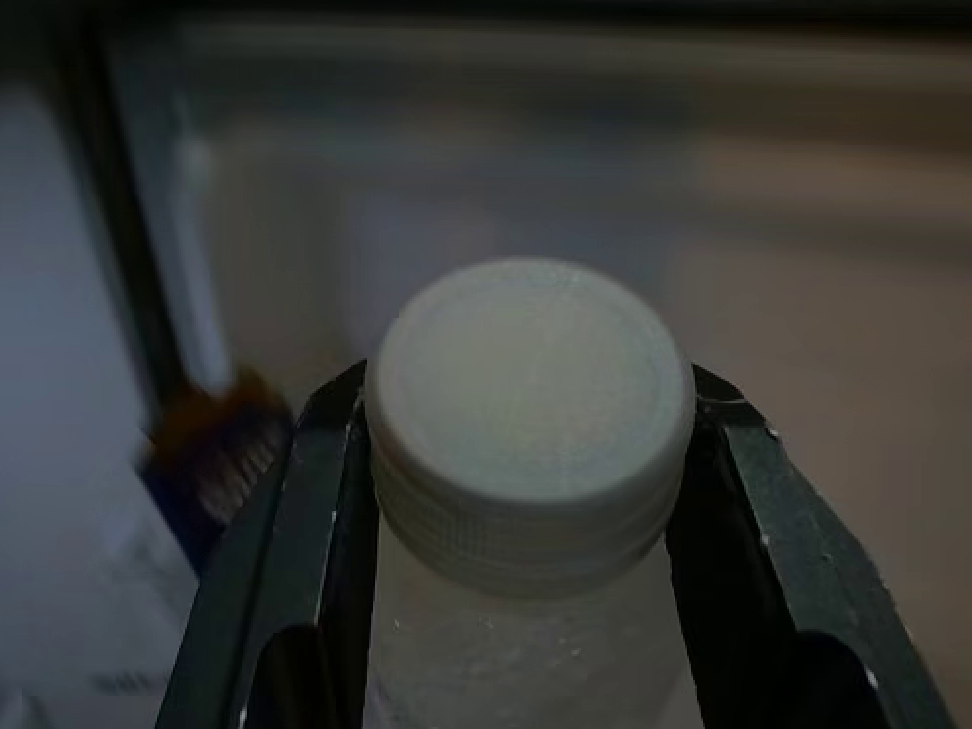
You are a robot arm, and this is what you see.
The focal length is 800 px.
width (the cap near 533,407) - 3.2 cm
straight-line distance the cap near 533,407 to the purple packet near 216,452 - 14.1 cm
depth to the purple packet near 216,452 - 19.9 cm
